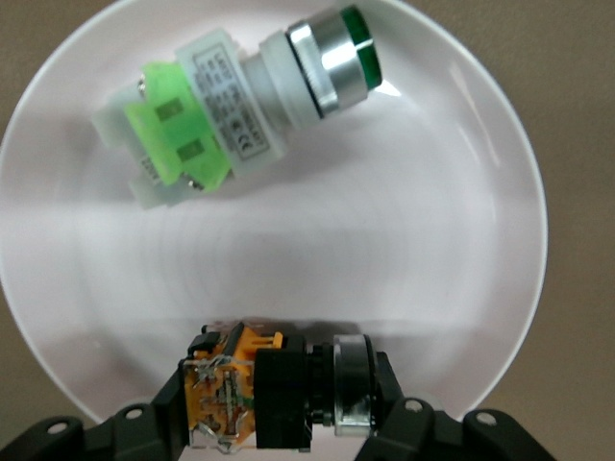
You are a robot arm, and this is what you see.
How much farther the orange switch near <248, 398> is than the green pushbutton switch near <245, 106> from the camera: 2.5 centimetres.
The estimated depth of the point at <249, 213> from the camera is 13.7 centimetres.
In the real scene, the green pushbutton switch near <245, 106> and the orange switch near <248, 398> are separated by 9.2 centimetres, point to point.
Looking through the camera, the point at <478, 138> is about 11.9 centimetres away.
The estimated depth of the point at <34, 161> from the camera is 12.1 centimetres.
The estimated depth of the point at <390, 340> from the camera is 15.1 centimetres.
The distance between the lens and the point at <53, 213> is 13.2 centimetres.
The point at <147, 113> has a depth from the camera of 10.0 centimetres.
